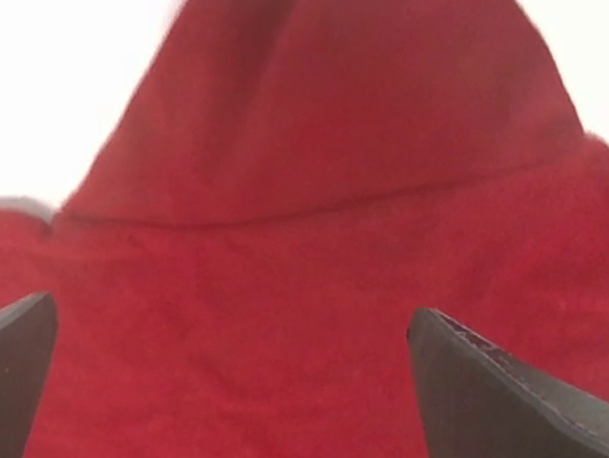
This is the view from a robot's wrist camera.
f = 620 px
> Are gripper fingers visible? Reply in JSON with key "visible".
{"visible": "yes"}
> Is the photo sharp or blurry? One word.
Blurry
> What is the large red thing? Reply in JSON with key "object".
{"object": "fabric"}
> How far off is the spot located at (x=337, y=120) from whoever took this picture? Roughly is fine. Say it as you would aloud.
Twenty-four centimetres
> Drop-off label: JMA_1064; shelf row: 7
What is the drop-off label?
The drop-off label is JMA_1064.
